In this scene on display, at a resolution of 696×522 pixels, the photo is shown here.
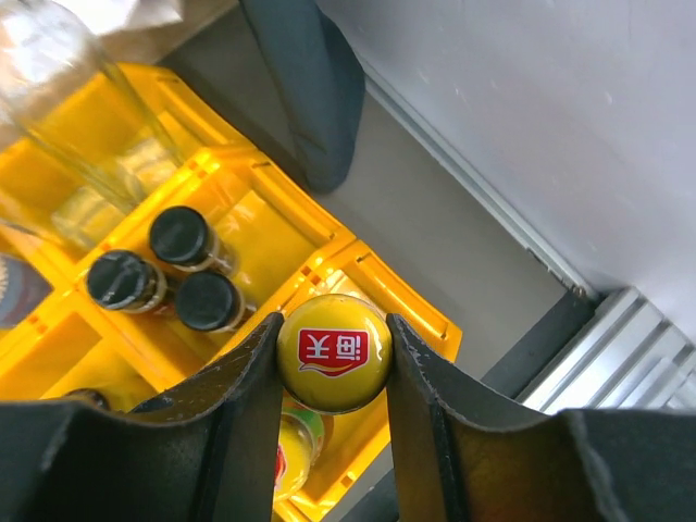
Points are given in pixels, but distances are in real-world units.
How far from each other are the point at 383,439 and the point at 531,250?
23.7 cm

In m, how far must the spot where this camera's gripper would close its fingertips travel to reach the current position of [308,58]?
0.185

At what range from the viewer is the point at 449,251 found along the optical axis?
406 millimetres

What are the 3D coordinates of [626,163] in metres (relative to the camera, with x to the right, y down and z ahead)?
(0.207, -0.075, 0.313)

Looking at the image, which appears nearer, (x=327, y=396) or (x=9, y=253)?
(x=327, y=396)

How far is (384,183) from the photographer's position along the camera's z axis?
1.364 ft

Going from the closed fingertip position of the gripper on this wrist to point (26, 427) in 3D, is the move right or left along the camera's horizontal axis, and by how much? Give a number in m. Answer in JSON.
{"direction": "left", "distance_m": 0.021}

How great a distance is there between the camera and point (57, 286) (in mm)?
305

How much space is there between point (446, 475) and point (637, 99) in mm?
307

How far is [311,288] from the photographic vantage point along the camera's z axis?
1.024 feet

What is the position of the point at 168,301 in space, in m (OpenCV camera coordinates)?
(-0.138, 0.029, 0.326)

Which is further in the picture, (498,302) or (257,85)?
(257,85)

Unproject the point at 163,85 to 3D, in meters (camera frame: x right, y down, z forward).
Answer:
(-0.166, -0.161, 0.380)

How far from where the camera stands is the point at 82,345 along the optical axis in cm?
35.0

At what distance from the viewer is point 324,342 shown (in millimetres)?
115

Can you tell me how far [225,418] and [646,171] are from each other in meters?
0.346

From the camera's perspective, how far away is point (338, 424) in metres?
0.344

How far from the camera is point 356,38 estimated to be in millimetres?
469

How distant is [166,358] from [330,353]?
22.8 centimetres

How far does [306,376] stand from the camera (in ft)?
0.376

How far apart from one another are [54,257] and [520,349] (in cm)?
39.8

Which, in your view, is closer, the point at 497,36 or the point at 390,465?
the point at 497,36

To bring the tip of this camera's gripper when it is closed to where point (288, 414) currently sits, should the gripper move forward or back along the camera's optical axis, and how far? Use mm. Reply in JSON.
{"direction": "forward", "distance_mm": 77}

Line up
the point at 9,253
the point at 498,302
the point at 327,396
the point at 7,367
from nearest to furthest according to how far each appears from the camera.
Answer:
the point at 327,396 → the point at 7,367 → the point at 9,253 → the point at 498,302

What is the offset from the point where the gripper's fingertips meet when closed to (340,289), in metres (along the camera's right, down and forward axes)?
(-0.003, 0.003, 0.239)

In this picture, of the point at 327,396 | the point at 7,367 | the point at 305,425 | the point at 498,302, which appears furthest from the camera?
the point at 498,302

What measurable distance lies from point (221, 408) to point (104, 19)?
370 millimetres
